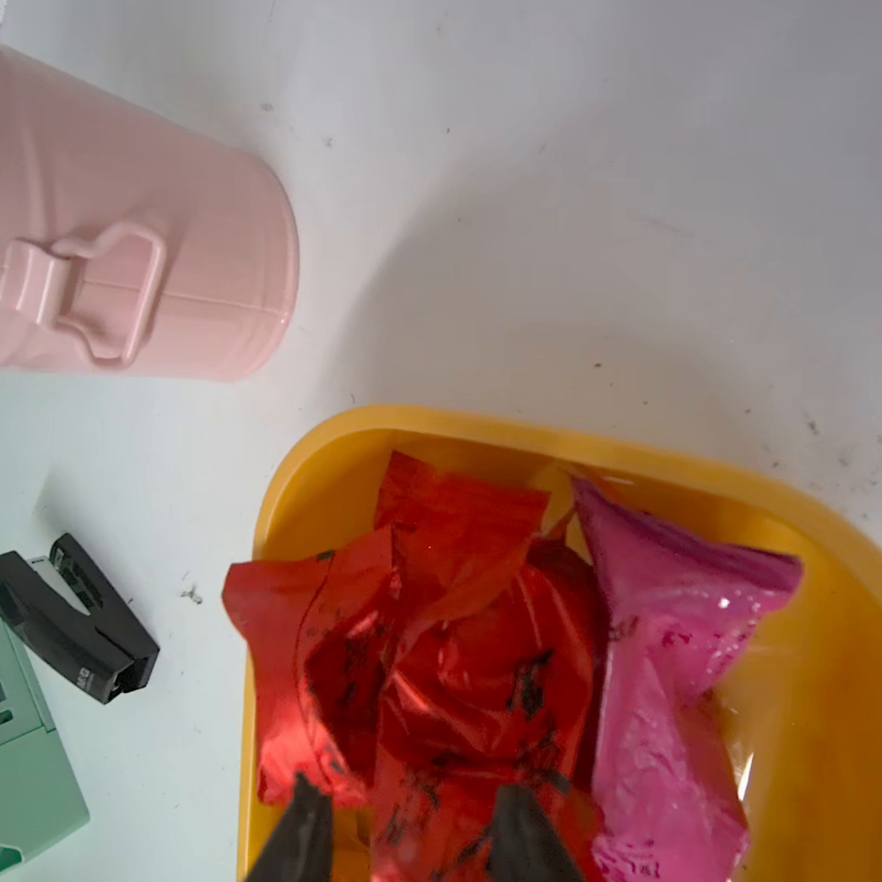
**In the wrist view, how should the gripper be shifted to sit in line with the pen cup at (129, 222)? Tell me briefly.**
7.9 centimetres to the left and 8.1 centimetres up, roughly.

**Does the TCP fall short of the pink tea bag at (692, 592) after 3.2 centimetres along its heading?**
Yes

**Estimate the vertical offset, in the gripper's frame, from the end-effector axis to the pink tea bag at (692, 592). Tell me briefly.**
Nudge it 1.4 centimetres up.

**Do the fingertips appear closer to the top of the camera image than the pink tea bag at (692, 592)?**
No.

